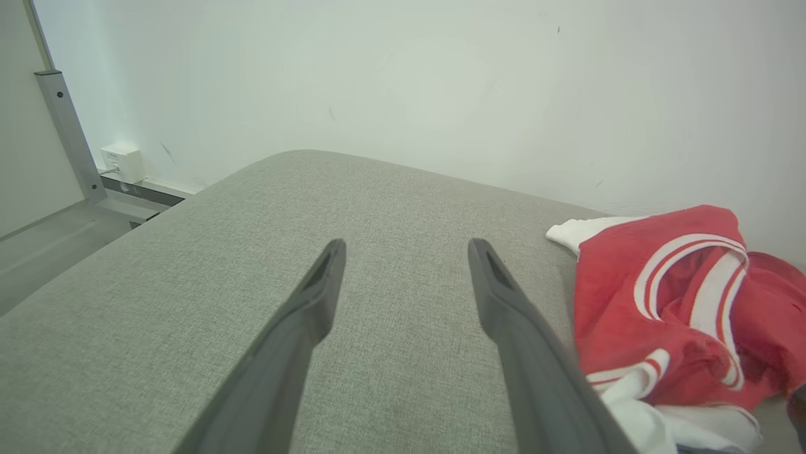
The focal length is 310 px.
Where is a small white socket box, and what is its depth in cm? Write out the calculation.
Pixel: (123, 161)
Edge pixels: (117, 143), (131, 183)
Apparent span = √((131 - 117)² + (183 - 143)²) = 42 px
True span ≈ 11.3 cm
Depth = focal length × true span / apparent span = 310 × 11.3 / 42 = 83.4 cm
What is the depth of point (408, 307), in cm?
24.2
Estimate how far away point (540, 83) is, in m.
0.549
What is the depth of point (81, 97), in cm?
75.3
